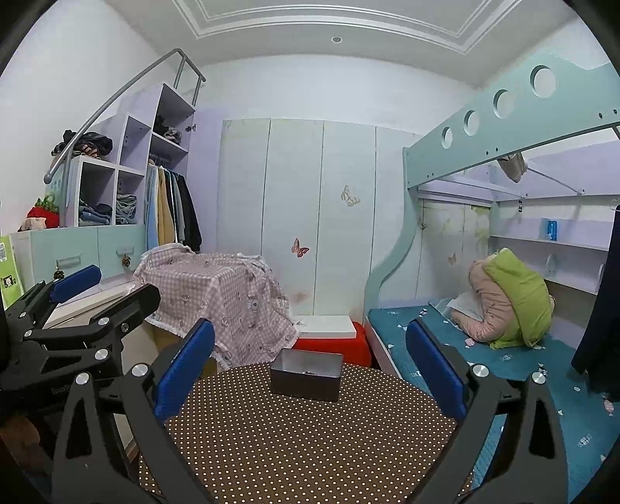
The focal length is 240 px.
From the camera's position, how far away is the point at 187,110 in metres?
1.419

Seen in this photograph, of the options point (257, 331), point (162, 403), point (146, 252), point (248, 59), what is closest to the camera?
point (162, 403)

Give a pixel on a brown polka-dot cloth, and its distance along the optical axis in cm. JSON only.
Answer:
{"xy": [306, 446], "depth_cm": 29.8}

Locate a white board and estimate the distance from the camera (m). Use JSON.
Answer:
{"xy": [326, 326], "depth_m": 1.540}

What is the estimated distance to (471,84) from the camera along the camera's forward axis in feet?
4.957

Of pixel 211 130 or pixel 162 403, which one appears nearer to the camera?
pixel 162 403

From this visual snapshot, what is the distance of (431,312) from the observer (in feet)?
5.186

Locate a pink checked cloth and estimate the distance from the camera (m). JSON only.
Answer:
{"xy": [229, 299], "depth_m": 1.045}

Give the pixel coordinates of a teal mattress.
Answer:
[504, 368]

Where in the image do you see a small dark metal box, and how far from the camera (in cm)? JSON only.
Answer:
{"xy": [306, 374], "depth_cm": 42.1}

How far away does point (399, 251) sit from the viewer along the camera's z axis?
1.672m

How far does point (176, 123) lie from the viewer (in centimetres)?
148.0

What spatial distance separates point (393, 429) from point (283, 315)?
3.909 ft

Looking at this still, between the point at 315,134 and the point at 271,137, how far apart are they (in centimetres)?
32.2

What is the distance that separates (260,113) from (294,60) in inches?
23.83

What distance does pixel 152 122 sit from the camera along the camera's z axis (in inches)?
40.23

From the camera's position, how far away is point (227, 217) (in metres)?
1.658

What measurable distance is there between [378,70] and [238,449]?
7.745 ft

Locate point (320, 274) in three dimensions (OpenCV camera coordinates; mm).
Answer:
(79, 154, 1718)

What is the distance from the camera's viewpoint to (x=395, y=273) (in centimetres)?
170.2

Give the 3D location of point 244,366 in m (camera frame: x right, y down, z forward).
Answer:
(-0.162, 0.285, 0.535)

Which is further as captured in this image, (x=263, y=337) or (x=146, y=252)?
(x=263, y=337)
